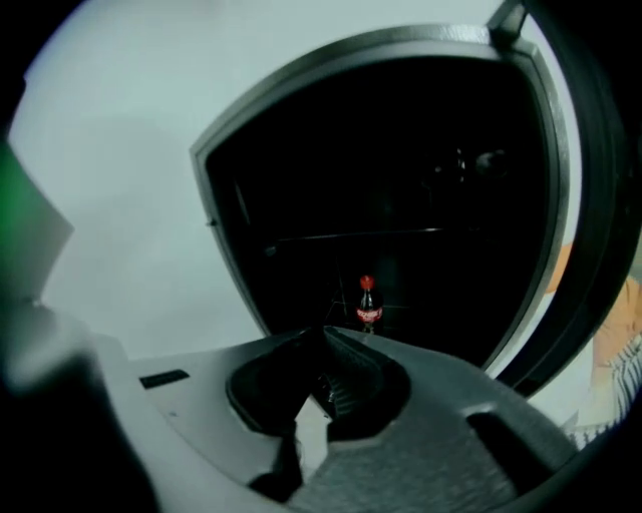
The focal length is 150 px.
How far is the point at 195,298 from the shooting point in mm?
378

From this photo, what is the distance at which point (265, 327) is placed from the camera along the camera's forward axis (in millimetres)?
243

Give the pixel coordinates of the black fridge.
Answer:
[402,181]

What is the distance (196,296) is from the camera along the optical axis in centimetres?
38.1

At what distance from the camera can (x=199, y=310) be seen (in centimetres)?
38.2

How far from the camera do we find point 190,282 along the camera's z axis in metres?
0.37

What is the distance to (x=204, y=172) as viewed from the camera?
0.509 ft

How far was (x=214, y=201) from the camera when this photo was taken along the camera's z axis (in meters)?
0.17

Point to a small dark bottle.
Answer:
[368,305]
